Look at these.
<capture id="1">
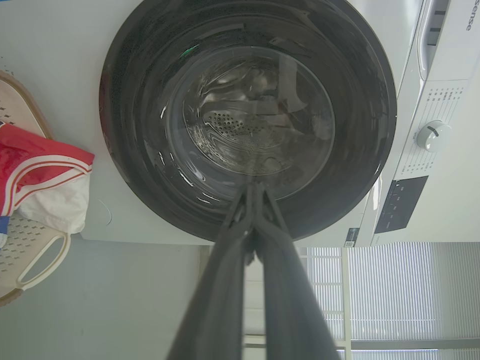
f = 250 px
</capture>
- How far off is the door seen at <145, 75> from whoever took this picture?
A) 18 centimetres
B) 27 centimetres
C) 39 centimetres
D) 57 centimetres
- C
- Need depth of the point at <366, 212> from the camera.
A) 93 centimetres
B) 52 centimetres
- B
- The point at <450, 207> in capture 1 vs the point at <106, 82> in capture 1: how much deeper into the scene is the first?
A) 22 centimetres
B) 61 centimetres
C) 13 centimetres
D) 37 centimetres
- C
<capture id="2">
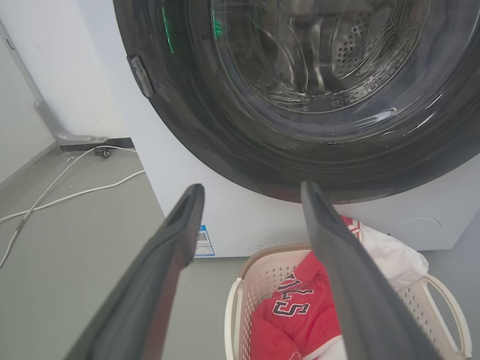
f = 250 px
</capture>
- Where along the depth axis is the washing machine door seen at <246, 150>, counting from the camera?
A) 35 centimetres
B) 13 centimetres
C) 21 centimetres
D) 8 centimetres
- A
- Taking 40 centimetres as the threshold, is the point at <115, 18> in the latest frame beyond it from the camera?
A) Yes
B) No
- B
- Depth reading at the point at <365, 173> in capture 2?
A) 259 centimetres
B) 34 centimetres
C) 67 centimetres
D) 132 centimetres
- B
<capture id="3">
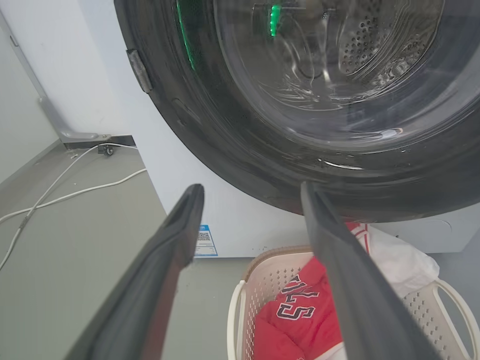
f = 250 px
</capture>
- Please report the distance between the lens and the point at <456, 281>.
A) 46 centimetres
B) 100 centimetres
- A
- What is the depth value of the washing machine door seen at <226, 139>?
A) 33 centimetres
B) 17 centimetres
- A
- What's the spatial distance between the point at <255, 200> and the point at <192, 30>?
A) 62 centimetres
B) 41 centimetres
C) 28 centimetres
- C
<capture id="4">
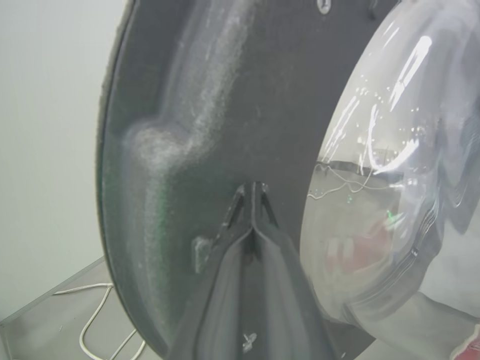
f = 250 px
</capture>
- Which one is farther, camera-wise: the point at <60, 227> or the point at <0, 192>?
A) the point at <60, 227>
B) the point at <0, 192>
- A
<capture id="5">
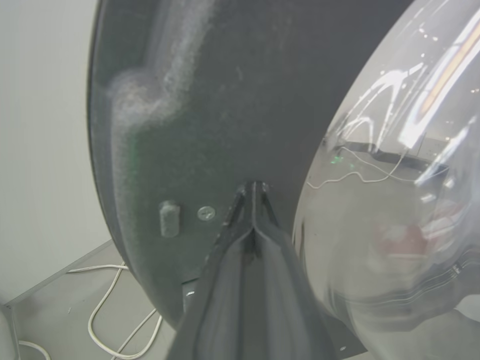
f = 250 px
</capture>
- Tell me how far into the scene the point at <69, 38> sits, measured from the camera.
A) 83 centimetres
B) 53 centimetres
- B
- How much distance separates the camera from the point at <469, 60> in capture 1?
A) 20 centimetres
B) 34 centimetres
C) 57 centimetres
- B
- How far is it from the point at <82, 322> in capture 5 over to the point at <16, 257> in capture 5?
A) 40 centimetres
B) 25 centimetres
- B
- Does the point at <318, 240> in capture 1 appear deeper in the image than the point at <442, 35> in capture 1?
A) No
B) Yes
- B
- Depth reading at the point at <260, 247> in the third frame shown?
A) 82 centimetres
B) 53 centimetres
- B
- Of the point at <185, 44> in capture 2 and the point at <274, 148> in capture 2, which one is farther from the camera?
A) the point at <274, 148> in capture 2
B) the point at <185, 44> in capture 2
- A
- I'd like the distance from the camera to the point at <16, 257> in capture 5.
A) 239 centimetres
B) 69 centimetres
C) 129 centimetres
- B
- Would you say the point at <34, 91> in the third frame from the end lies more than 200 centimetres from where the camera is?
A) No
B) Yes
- A
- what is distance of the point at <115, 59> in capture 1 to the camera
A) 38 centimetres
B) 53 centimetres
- A
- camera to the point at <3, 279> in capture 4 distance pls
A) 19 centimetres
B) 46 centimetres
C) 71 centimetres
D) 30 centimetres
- C
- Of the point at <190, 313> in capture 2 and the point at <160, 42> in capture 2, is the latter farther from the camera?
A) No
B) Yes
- A
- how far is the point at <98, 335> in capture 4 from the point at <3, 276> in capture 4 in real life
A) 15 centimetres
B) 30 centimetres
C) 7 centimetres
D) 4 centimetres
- B
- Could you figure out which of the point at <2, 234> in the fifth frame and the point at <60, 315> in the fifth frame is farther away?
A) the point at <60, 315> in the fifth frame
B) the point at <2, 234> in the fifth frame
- A
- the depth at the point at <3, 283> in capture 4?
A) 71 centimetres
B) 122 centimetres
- A
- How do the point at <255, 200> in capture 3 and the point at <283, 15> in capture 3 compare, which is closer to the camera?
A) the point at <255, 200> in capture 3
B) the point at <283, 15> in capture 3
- B
